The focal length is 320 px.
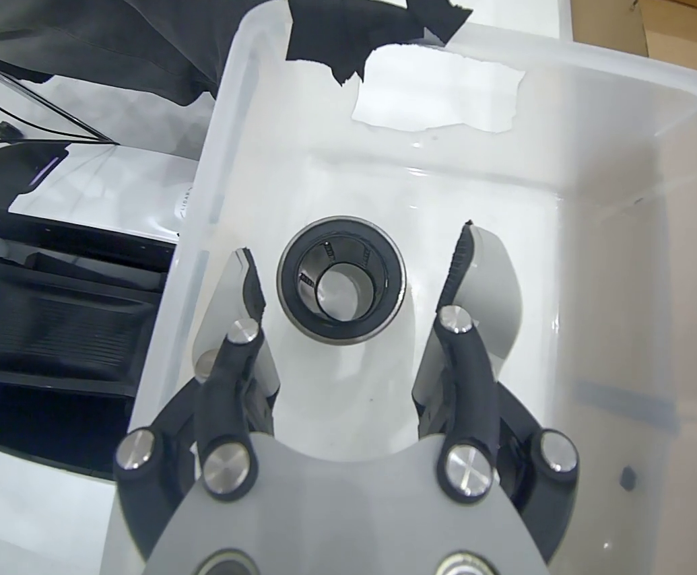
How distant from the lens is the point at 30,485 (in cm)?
41.7

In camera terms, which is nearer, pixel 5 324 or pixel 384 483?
pixel 384 483

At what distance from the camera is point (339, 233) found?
132 mm

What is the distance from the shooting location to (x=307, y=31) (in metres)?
0.115

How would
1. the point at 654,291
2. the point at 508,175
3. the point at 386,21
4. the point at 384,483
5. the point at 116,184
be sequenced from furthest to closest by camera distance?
1. the point at 116,184
2. the point at 508,175
3. the point at 654,291
4. the point at 386,21
5. the point at 384,483

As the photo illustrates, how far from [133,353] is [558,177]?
59.3 cm

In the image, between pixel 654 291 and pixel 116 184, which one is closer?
pixel 654 291

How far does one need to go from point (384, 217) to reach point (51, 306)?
0.541 metres

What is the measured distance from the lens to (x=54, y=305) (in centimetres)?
47.7

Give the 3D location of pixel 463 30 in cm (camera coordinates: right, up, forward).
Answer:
(4.2, 9.5, 10.4)

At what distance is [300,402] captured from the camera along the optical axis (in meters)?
0.193

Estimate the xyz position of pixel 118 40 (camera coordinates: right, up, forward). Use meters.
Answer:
(-0.288, 0.303, 0.355)

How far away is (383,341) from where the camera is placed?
19.5 centimetres

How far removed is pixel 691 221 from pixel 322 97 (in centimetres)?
17.2

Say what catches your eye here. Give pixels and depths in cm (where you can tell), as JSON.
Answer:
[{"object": "clear plastic bin", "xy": [684, 230]}, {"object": "short cylindrical bearing", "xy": [343, 283], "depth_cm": 19.7}]

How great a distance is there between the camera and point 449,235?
7.81 inches

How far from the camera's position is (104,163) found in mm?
454

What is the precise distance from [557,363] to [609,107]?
5.46 inches
